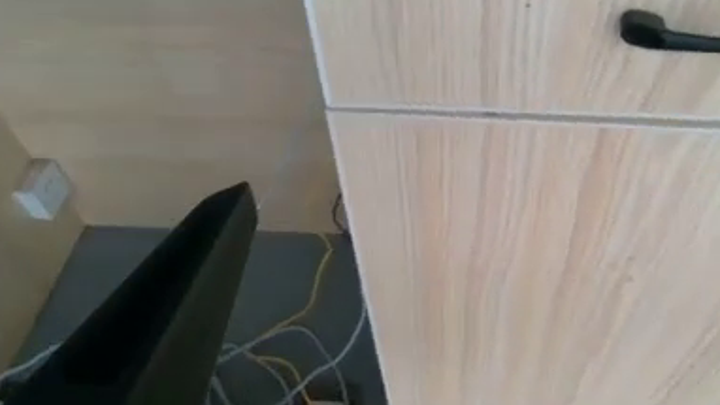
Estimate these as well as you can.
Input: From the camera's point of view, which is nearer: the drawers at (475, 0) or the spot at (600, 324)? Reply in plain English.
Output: The drawers at (475, 0) is nearer.
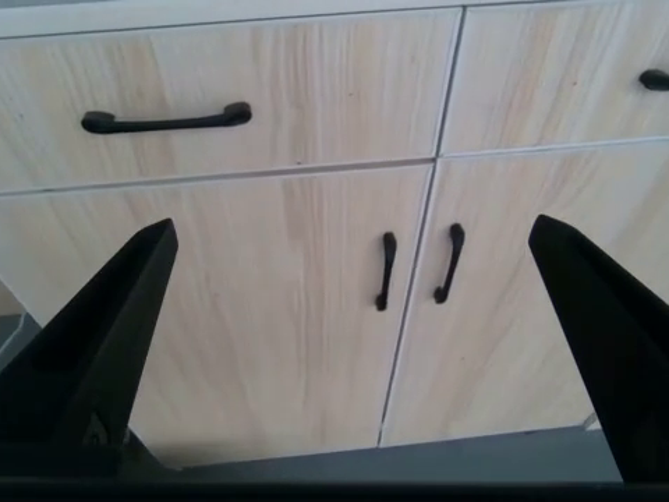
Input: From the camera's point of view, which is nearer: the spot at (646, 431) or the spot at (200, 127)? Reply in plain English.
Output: The spot at (646, 431) is nearer.
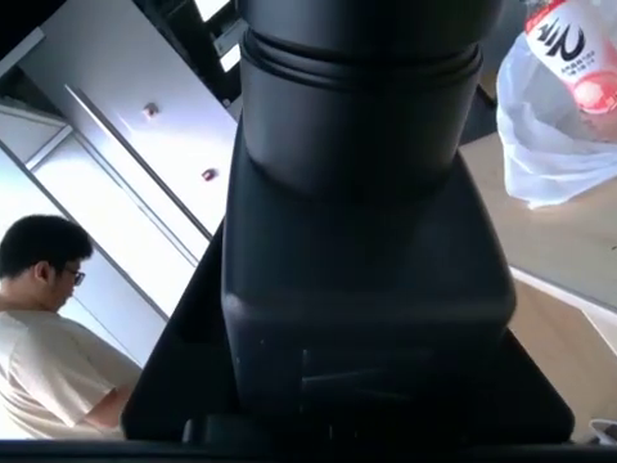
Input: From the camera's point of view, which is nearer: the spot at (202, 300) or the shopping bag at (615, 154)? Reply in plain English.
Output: The spot at (202, 300) is nearer.
